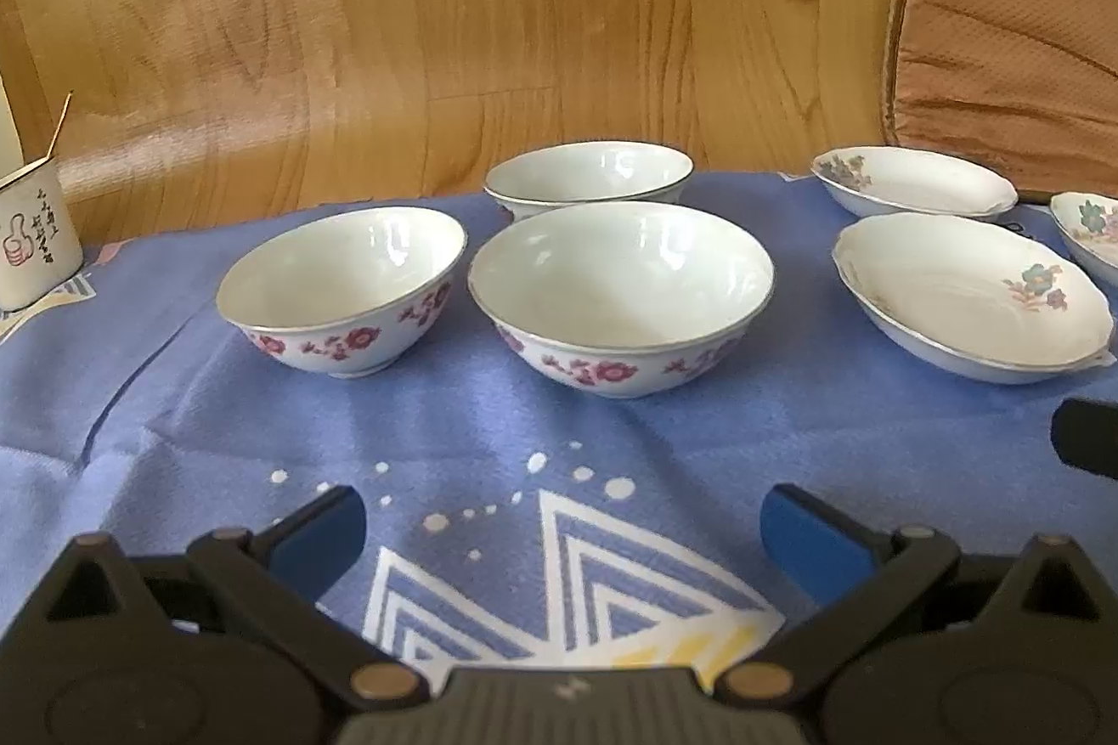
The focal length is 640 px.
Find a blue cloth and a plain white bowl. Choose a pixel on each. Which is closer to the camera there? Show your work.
Blue cloth: at (544, 522), depth ≈ 15.7 cm
Plain white bowl: at (623, 300), depth ≈ 21.4 cm
Compare the depths: 15.7 < 21.4
Closer to the camera: blue cloth
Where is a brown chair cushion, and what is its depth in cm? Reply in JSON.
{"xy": [1053, 8], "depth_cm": 31.0}
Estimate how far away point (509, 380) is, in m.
0.202
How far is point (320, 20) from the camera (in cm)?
36.0
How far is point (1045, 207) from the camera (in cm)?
29.0
